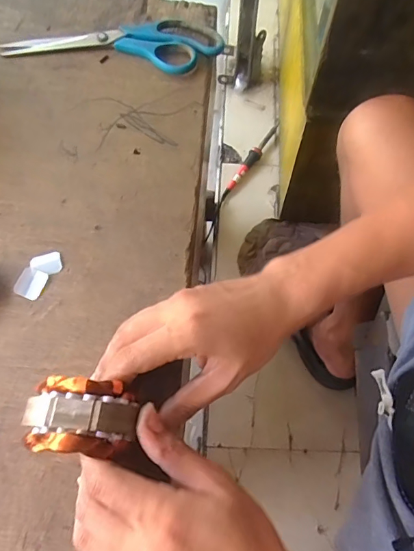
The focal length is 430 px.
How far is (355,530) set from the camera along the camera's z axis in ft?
1.50

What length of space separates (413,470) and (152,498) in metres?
0.28

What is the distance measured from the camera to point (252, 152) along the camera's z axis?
98.0 cm

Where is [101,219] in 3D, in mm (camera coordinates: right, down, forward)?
(-93, -53, 389)

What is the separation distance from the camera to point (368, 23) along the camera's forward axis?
1.543ft

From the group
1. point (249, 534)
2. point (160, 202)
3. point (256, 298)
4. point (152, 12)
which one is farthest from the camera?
point (152, 12)

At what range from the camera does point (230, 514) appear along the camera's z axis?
25.6cm

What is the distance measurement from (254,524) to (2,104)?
0.43 m

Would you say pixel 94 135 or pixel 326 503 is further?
pixel 326 503

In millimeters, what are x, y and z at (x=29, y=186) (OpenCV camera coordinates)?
(-163, -85, 405)

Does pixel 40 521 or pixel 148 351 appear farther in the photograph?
pixel 40 521

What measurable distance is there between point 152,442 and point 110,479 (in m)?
0.03

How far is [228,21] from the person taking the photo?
1.20 meters

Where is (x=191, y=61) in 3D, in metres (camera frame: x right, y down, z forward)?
(-0.016, -0.232, 0.448)

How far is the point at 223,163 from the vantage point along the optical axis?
39.47 inches

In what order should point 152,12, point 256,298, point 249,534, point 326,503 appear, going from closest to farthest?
point 249,534, point 256,298, point 152,12, point 326,503

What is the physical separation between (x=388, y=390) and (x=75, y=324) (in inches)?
12.68

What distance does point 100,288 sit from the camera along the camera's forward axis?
14.48 inches

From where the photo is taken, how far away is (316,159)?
2.361ft

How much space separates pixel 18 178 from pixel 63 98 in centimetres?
10.1

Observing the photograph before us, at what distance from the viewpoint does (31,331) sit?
1.166 feet

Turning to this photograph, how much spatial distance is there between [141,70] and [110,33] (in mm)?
59

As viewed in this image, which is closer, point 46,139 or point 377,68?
point 46,139
